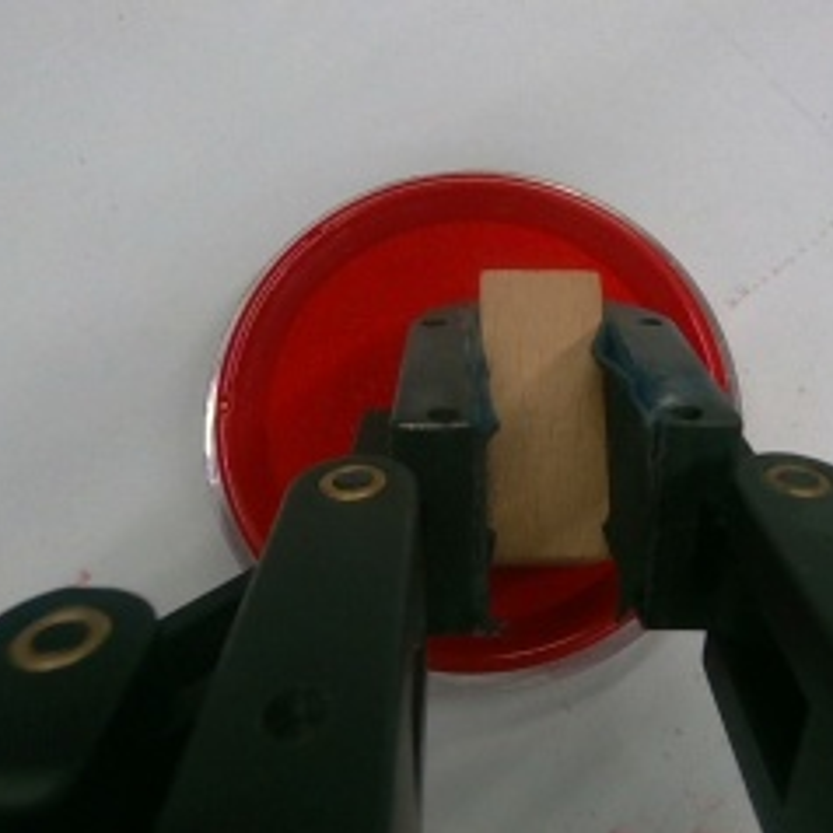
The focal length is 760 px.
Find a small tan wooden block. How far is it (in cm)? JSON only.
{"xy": [540, 306], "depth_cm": 10.3}
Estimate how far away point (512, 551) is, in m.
0.100
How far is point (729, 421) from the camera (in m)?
0.080
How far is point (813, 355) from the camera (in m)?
0.131
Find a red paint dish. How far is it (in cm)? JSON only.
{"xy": [390, 257], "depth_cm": 12.0}
